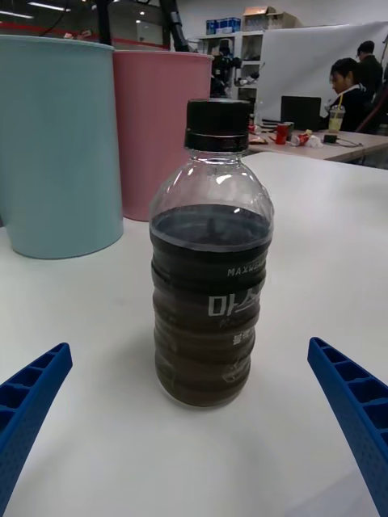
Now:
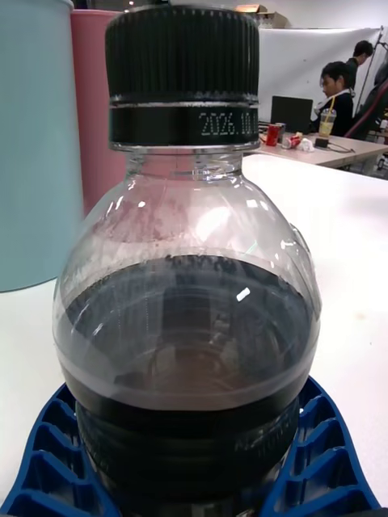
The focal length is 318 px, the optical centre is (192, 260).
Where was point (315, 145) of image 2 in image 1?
[324, 141]
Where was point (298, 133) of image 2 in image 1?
[308, 131]
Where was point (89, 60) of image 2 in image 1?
[123, 85]
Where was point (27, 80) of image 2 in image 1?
[86, 105]
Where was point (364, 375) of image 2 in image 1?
[333, 304]
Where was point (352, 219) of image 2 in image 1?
[345, 202]
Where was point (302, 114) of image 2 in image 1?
[311, 112]
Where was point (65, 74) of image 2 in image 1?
[110, 98]
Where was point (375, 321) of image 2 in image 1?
[349, 272]
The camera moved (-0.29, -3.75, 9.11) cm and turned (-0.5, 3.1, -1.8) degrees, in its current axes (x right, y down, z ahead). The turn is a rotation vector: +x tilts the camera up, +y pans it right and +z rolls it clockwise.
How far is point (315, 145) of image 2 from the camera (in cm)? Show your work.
Same point in image 1: (324, 141)
Lens distortion: small
Without the rotation = (324, 141) rotated by (0.5, -3.1, 1.8) degrees = (308, 144)
Disparity in x = 308 - 315 = -7 px, too small to triangulate
Depth by eye ≈ 174.6 cm
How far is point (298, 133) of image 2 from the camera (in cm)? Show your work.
Same point in image 1: (308, 131)
Lens distortion: small
Without the rotation = (308, 131) rotated by (0.5, -3.1, 1.8) degrees = (293, 134)
Disparity in x = 293 - 298 = -5 px, too small to triangulate
Depth by eye ≈ 202.1 cm
